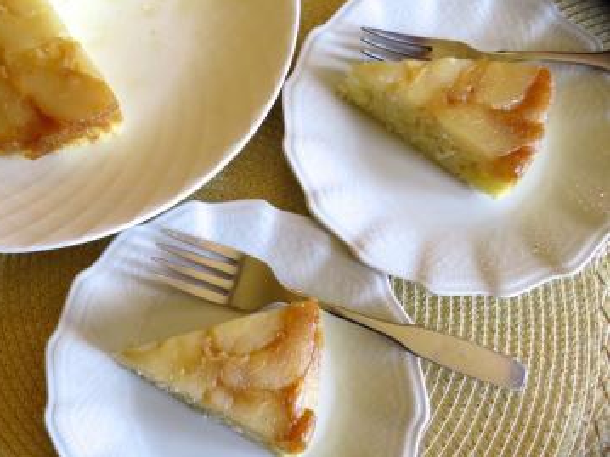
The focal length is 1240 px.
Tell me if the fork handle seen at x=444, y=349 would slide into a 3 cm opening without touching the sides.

yes

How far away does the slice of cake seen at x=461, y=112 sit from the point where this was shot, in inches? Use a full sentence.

In camera coordinates, the slice of cake seen at x=461, y=112 has a depth of 23.6 in.

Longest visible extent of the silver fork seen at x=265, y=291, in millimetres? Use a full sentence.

At full length, the silver fork seen at x=265, y=291 measures close to 181 mm.

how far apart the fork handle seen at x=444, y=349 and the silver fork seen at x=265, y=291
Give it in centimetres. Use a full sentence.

The silver fork seen at x=265, y=291 lies at a distance from the fork handle seen at x=444, y=349 of about 8.5 cm.

